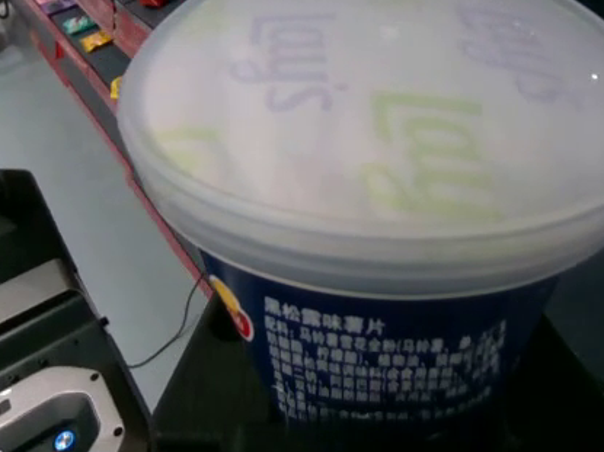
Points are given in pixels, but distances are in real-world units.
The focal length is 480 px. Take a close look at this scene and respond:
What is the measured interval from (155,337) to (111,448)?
108.8cm

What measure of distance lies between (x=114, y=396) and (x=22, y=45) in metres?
3.00

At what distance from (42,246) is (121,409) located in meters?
0.22

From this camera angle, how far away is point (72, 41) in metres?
1.44

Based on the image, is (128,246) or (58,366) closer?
(58,366)

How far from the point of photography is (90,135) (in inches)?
81.86

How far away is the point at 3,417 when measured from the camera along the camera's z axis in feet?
1.34

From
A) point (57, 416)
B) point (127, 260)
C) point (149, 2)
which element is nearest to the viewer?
point (57, 416)

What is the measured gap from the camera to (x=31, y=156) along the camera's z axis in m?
2.04

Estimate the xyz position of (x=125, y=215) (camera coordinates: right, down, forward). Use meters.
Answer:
(-0.645, -0.038, 1.756)

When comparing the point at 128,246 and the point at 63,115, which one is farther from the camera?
the point at 63,115

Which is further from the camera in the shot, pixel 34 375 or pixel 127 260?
pixel 127 260

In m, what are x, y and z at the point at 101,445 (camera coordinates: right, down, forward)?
(-0.157, 0.172, 0.379)

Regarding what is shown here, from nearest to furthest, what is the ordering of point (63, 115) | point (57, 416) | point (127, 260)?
point (57, 416), point (127, 260), point (63, 115)

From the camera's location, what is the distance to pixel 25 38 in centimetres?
280.7

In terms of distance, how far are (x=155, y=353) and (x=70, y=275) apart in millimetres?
962

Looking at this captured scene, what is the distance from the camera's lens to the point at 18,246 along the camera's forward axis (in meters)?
0.53

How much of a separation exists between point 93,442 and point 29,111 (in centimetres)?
231.8

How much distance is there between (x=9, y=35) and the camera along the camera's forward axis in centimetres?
287.0

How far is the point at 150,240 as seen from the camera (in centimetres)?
166.8

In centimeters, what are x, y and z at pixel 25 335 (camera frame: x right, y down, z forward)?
(-26.7, 10.5, 46.7)

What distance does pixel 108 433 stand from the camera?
387 millimetres

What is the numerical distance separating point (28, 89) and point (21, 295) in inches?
92.92
